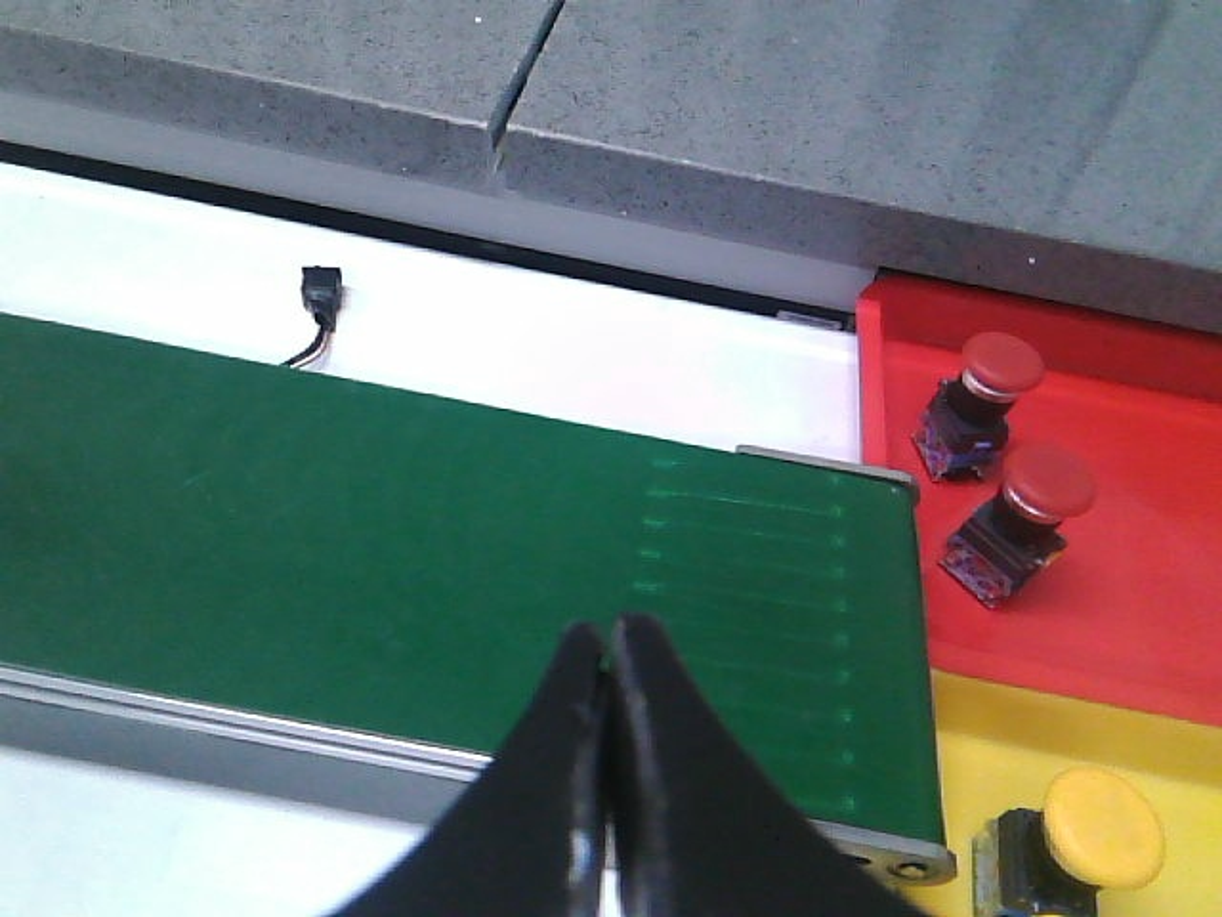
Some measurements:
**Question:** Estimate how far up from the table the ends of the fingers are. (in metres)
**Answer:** About 0.256 m

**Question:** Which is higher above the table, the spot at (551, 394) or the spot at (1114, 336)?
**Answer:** The spot at (1114, 336)

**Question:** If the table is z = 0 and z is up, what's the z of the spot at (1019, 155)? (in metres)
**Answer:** About 0.093 m

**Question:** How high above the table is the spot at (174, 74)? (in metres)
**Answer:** About 0.086 m

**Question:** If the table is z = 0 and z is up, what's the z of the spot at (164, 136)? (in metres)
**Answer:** About 0.038 m

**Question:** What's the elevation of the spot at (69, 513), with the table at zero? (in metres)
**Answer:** About 0.068 m

